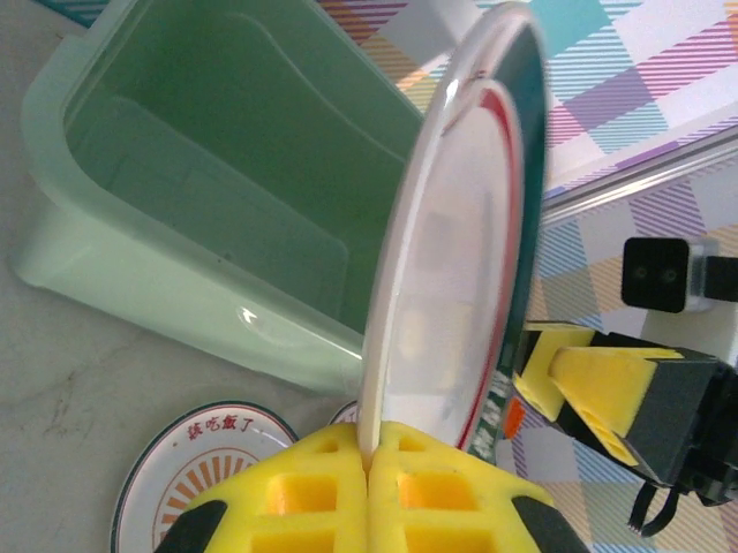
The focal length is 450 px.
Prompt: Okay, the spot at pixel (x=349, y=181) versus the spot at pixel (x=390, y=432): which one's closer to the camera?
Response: spot at pixel (x=390, y=432)

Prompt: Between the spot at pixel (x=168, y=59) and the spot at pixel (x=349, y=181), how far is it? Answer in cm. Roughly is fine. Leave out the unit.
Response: 20

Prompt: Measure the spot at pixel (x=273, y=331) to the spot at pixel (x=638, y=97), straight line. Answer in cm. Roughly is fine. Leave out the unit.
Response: 58

